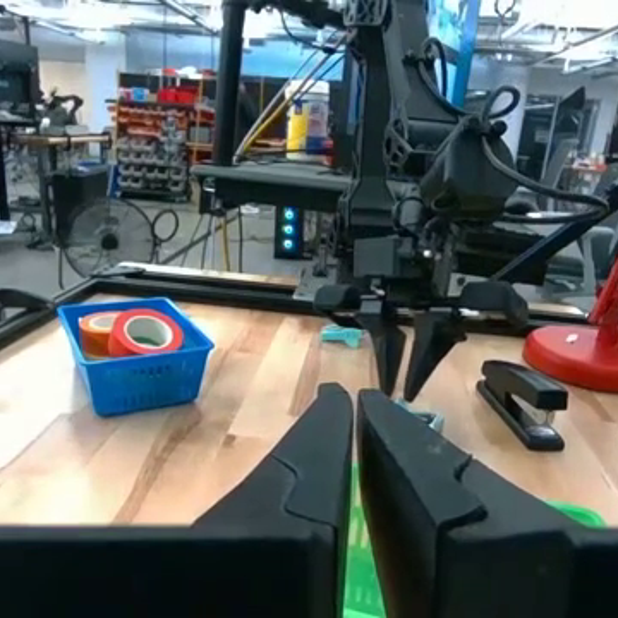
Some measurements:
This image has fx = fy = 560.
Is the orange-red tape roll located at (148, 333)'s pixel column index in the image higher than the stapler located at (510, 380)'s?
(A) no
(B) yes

A

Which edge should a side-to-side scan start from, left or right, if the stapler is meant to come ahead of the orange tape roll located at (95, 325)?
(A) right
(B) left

A

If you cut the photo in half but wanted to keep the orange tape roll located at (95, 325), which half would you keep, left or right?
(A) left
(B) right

A

